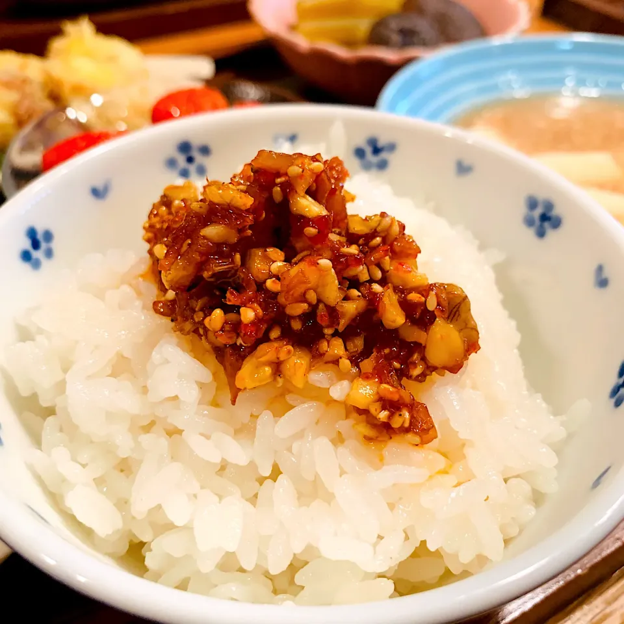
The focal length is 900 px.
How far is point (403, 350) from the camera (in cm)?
15.4
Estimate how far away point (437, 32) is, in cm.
31.9
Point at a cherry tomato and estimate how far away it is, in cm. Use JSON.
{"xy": [188, 103], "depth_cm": 26.3}
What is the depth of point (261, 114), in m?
0.195
